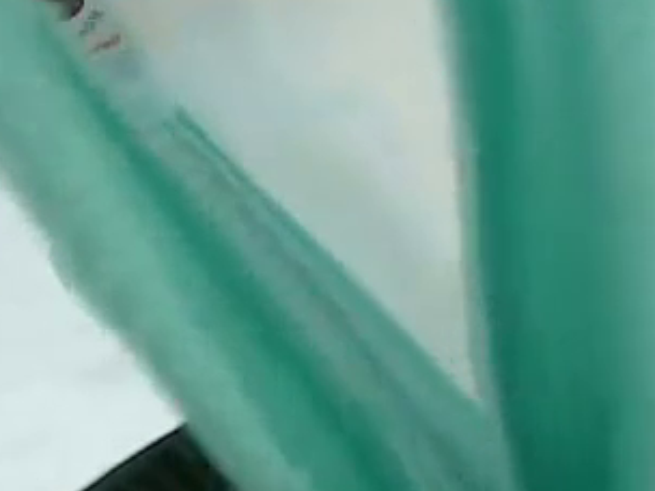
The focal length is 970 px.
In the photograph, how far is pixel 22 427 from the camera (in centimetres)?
30.3

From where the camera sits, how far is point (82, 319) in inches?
11.50

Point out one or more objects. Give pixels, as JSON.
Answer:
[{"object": "teal zipper bands", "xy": [552, 175]}]

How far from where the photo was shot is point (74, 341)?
0.967 ft

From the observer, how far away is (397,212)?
321 mm

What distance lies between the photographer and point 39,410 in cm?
30.2

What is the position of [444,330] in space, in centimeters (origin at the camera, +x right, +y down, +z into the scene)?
(4.4, 3.2, 35.8)

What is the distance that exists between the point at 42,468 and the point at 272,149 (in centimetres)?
12.8

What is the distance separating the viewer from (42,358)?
0.293m

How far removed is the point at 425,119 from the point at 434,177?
2.2cm

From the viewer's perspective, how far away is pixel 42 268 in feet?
0.914

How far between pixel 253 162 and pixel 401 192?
0.180ft

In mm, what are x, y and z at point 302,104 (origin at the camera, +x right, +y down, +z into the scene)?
(-7, -42, 286)

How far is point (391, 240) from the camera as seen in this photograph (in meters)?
0.326

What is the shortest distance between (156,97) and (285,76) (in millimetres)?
38
